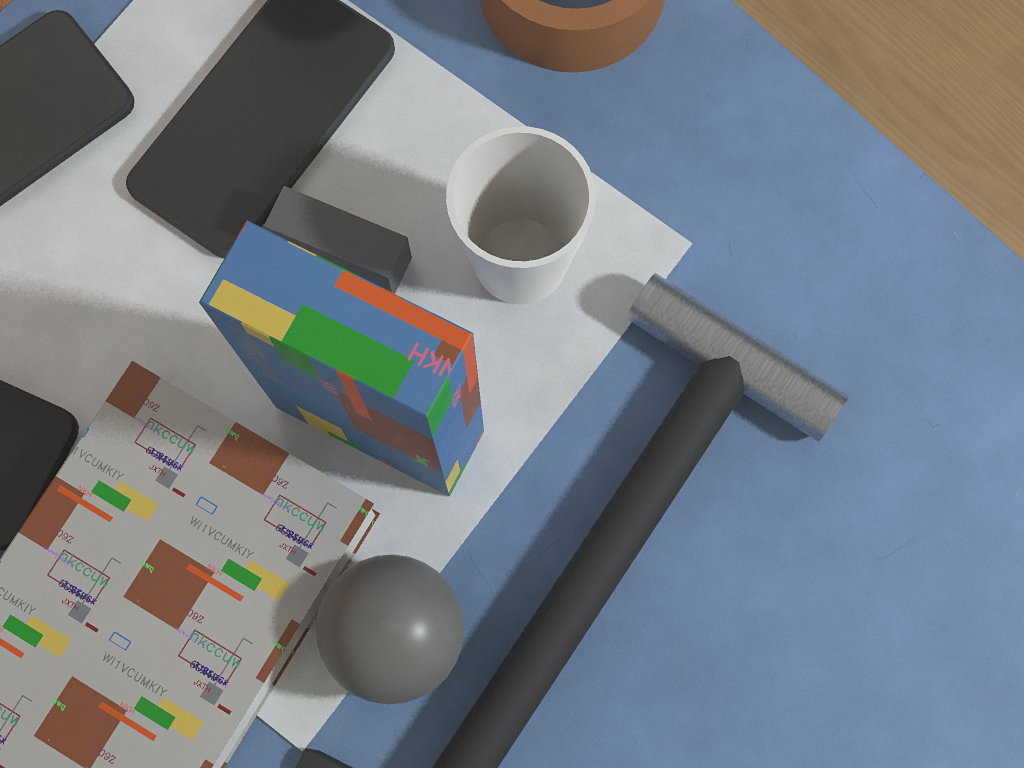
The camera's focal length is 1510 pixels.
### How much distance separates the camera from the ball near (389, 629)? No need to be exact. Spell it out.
sixty-five centimetres

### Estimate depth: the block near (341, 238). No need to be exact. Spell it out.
seventy-three centimetres

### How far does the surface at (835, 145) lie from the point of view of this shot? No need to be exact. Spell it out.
seventy-seven centimetres

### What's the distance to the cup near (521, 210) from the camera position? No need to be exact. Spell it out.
seventy-five centimetres

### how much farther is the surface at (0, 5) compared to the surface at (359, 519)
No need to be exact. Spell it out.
seventy-one centimetres

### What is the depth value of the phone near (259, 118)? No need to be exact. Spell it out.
seventy-seven centimetres

